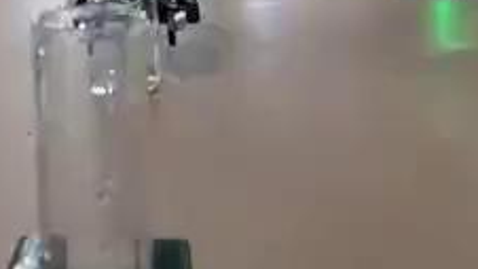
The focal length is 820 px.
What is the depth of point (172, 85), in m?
0.825
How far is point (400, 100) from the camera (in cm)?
74.0
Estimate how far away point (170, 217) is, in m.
0.540
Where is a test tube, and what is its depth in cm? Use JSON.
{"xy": [92, 45], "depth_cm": 13.8}
